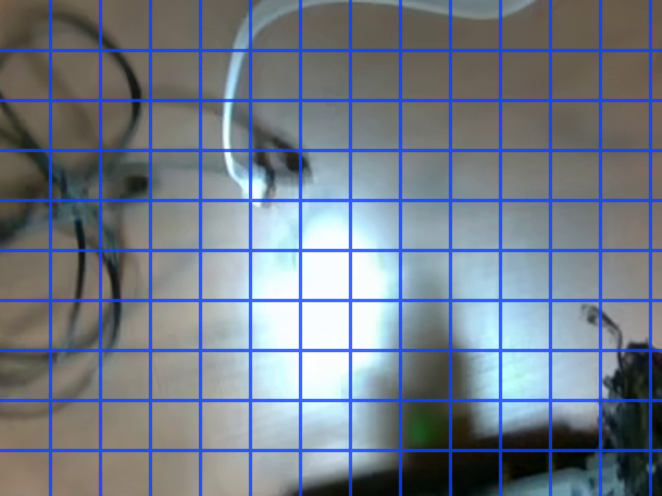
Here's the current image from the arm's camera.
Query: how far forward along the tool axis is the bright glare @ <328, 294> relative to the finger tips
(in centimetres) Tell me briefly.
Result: Still 25.6 centimetres.
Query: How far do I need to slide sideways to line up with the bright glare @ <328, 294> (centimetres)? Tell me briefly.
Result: About 3.3 centimetres to the right, I think.
